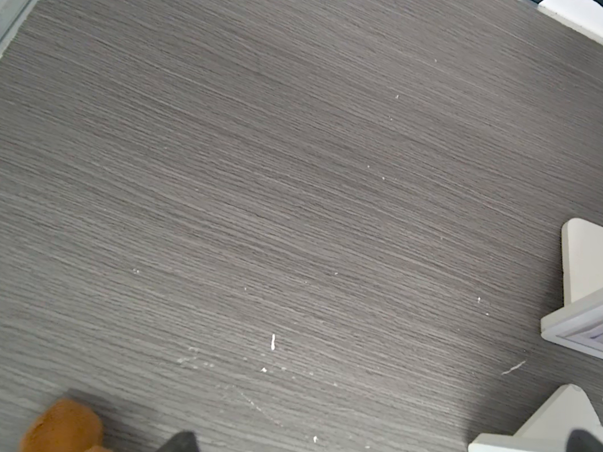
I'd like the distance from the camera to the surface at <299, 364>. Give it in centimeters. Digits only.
26.8
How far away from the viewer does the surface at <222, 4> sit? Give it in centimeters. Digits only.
34.5
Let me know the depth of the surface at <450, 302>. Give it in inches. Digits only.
11.0
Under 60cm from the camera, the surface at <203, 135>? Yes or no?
Yes
